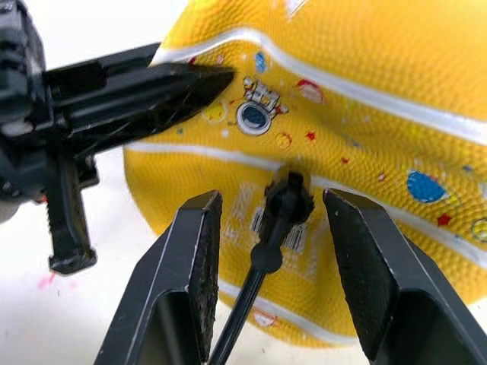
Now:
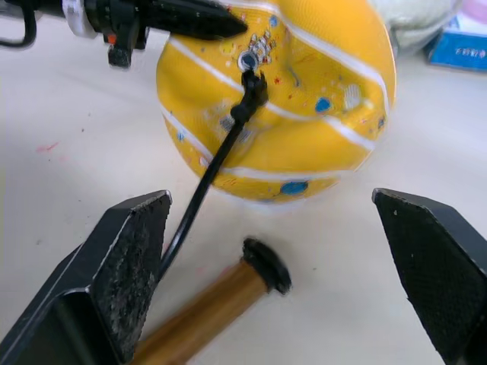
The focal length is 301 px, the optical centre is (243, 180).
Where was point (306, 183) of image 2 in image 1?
hidden
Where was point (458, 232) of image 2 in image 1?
on the gripper
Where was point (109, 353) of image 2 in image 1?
on the gripper
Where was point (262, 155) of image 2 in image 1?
hidden
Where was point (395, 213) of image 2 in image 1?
on the gripper
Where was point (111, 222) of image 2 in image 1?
on the gripper
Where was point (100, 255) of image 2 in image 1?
on the gripper
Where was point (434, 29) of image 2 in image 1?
out of view
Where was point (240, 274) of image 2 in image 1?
out of view
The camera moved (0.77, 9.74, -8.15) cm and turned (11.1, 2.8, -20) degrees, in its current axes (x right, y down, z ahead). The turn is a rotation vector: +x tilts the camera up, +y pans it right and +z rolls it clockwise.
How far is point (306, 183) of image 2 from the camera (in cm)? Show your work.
In image 1: hidden, so can't triangulate
Estimated depth ≈ 19.9 cm
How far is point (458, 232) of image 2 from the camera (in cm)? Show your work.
In image 1: it moves with the camera, so can't triangulate
Estimated depth ≈ 6.6 cm
